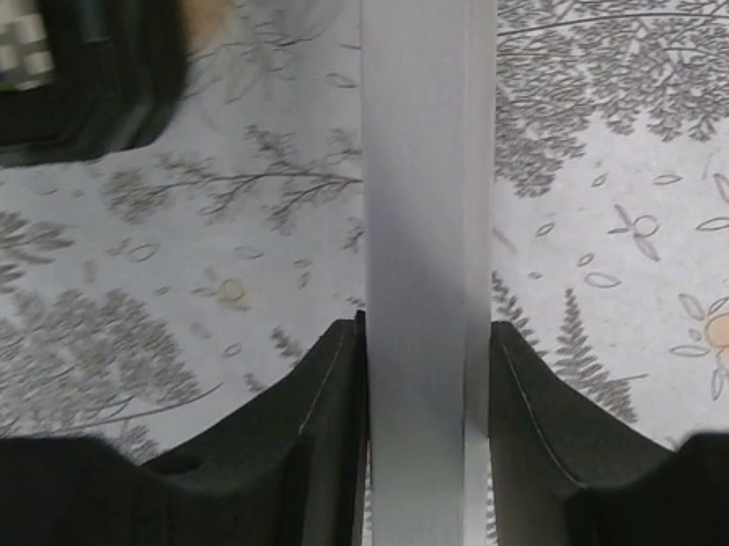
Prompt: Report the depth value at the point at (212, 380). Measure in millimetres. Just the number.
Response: 247

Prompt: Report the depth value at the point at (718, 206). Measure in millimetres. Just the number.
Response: 194

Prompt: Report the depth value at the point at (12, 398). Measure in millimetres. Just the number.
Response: 266

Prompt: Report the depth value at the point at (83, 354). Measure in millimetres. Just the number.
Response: 254

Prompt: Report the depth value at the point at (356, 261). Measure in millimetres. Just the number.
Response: 223

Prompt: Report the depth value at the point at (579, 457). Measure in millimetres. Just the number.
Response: 73

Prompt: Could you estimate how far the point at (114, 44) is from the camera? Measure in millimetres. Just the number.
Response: 169

